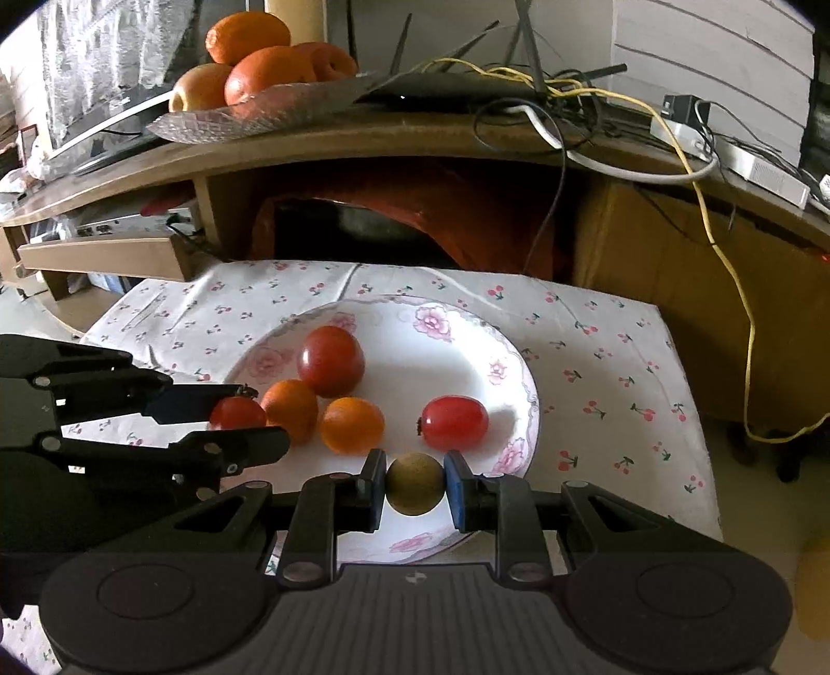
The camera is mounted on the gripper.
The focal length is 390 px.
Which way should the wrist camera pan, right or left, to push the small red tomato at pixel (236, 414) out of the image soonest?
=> right
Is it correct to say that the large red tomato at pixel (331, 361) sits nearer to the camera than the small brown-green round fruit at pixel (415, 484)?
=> no
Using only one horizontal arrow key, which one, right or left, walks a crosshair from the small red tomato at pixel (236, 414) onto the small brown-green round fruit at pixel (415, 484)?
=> right
